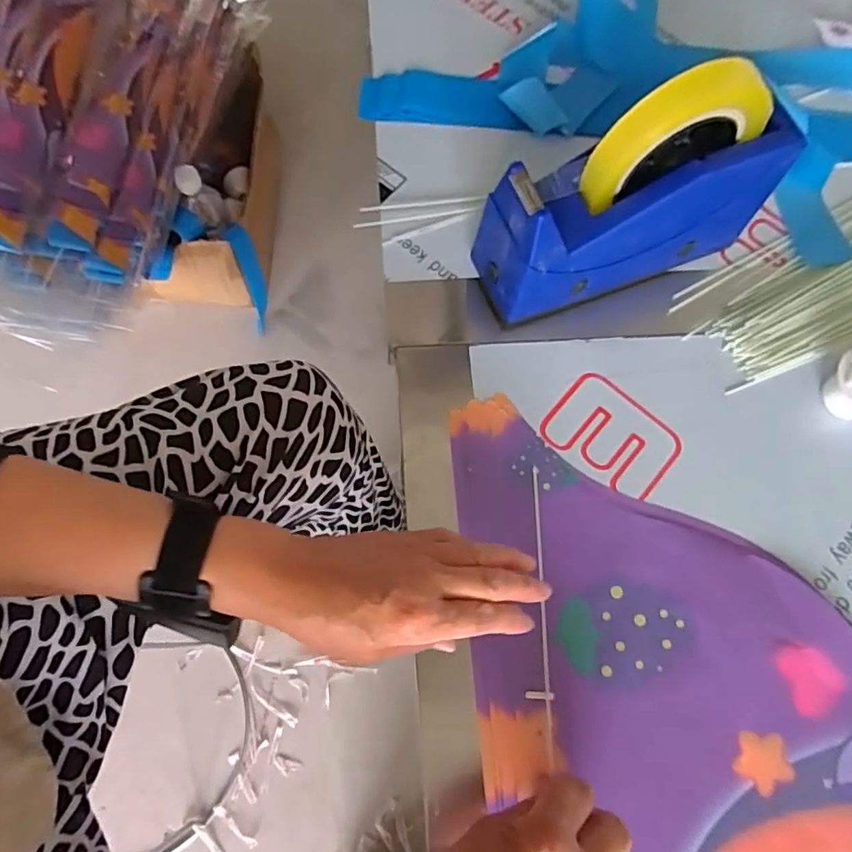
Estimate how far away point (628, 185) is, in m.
0.34
